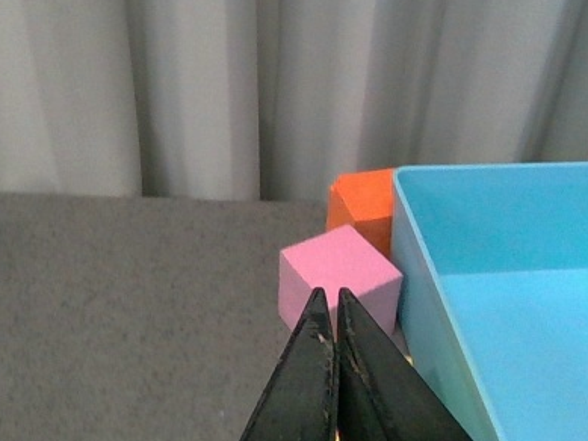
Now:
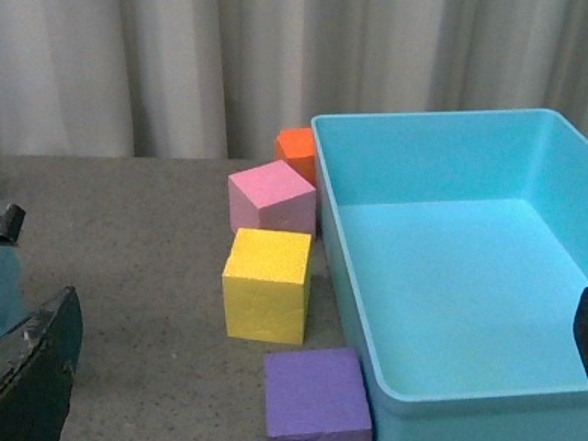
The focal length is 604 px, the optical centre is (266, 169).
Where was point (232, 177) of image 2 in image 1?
[284, 252]
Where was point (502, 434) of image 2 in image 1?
out of view
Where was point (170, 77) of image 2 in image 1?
[191, 99]
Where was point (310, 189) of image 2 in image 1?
[394, 273]
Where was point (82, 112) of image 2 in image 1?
[76, 141]
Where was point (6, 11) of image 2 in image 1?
out of view
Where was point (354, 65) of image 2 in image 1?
[423, 83]
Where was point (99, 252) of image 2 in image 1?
[103, 351]
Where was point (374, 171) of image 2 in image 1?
[464, 233]
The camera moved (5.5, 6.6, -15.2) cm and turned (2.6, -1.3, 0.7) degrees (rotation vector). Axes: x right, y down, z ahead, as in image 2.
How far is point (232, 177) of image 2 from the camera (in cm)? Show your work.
Same point in image 1: (284, 252)
Lens distortion: small
Corrected for the turn = (284, 252) rotated by (-2.6, 1.3, -0.7) degrees = (299, 280)
Parallax in y = 280 − 177 = 103 px
Pixels from centre = 280 − 169 = 111 px
Depth = (focal length × move down − pixels from centre × move ahead) ÷ parallax = (604 × 6.6 − 111 × (-15.2)) ÷ 103 = (3986.4 − (-1687.2)) ÷ 103 = 5673.6 ÷ 103 = 55.1 cm
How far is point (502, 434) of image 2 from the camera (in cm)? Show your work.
Same point in image 1: out of view, so can't triangulate
Estimated depth ≈ 31.8 cm
